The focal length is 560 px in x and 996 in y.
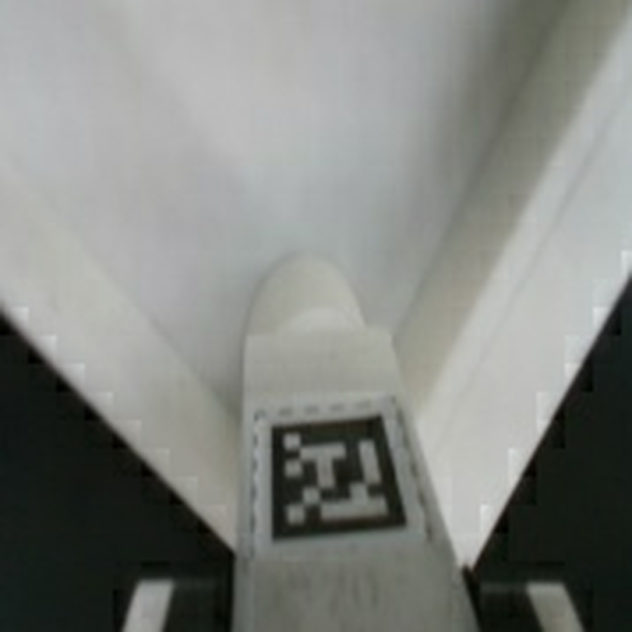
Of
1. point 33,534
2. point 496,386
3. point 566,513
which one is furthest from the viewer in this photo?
point 566,513

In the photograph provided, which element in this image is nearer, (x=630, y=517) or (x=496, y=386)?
(x=496, y=386)

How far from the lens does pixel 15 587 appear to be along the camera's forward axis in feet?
0.518

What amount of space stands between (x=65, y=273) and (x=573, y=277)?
0.387 feet

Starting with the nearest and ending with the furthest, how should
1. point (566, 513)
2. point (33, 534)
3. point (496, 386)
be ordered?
point (496, 386), point (33, 534), point (566, 513)

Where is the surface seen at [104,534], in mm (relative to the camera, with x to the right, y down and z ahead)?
(-60, 35, 158)

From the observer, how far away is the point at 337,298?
137mm

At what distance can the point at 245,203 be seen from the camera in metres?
0.145

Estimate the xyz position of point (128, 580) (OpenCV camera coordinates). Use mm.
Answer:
(-54, 43, 162)

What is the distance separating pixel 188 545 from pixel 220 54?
7.9 cm

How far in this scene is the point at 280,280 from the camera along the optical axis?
0.471 ft

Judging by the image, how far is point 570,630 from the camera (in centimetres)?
7.2

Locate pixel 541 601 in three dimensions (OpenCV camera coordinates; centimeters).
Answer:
(3.0, 2.2, 7.5)

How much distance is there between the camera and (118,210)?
0.141 m

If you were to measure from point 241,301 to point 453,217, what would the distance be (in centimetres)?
5.9

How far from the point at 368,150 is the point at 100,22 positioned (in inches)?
2.67

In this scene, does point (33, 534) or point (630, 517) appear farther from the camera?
point (630, 517)

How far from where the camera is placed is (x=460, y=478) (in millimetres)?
137

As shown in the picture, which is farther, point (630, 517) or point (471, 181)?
point (630, 517)

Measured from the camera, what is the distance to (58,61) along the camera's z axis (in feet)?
0.437

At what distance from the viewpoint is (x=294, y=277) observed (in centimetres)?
14.1
